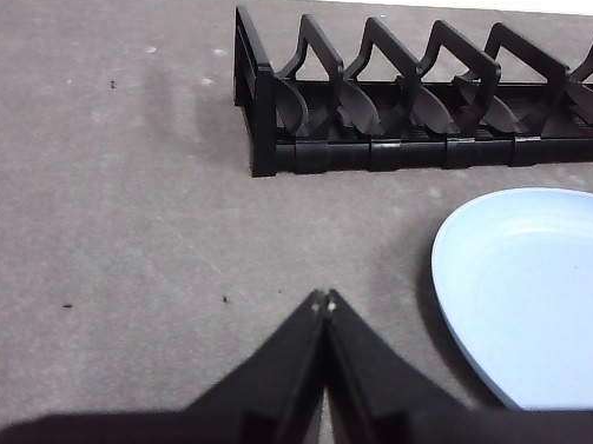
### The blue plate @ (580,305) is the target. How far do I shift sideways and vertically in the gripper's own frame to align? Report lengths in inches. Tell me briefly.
The gripper should go 5 inches right and 3 inches down.

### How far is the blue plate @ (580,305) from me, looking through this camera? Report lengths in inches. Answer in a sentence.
Looking through the camera, the blue plate @ (580,305) is about 11 inches away.

